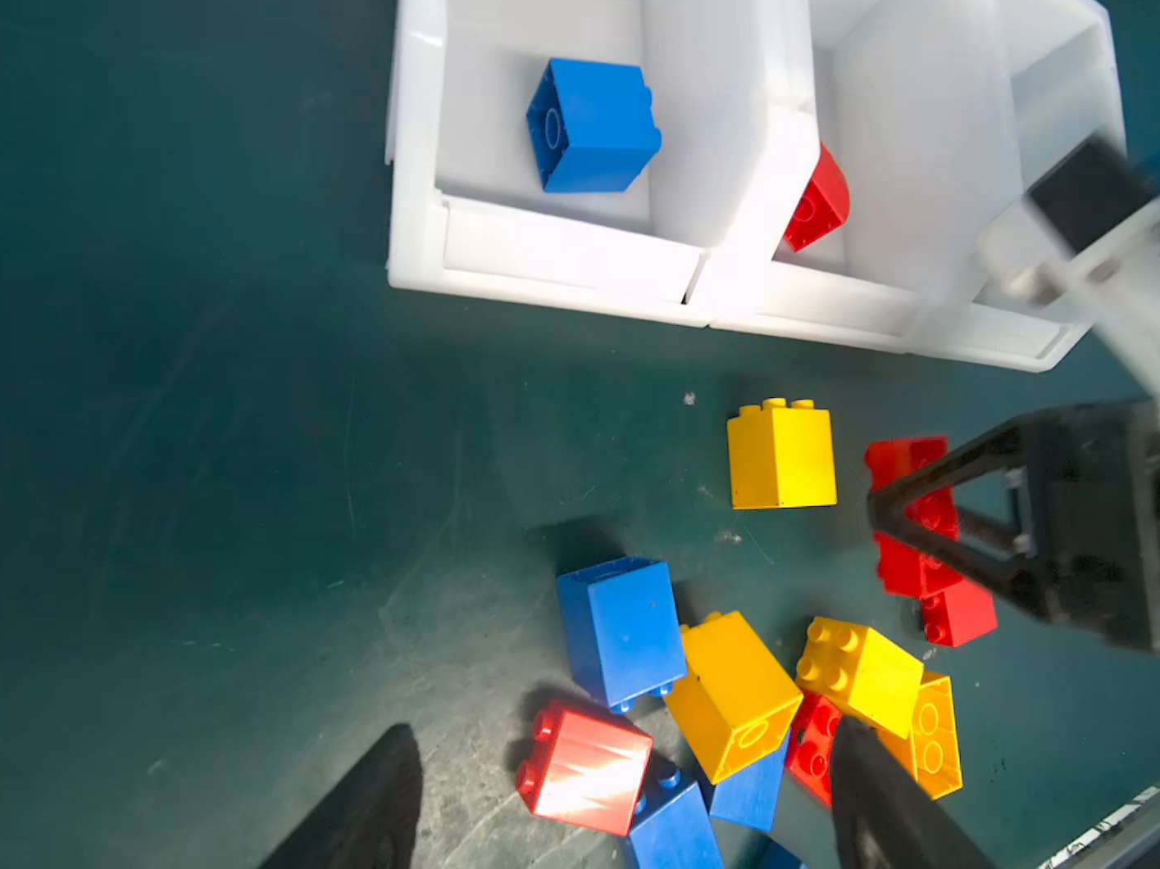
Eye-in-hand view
Were the red lego located at [580, 778] and the yellow cube located at [854, 666] swapped, would the camera then see the yellow cube located at [854, 666] to the right or left of the red lego located at [580, 778]?
=> left
A curtain is lowered over the photo from its top edge. Which of the blue lego located at [592, 119] or the yellow cube located at [854, 666] gets covered first?
=> the blue lego
Suppose the picture is rotated 270 degrees clockwise. Is the yellow cube located at [854, 666] then in the top or bottom half?
=> top
Suppose a light puff of air blows the red lego located at [580, 778] slightly toward the camera's left. Do the red lego located at [580, 778] and the yellow lego located at [777, 441] end up closer together or further apart?
=> further apart
Does a band rising from the image's bottom edge touch the blue lego located at [592, 119] before it touches the yellow cube located at [854, 666]?
=> no
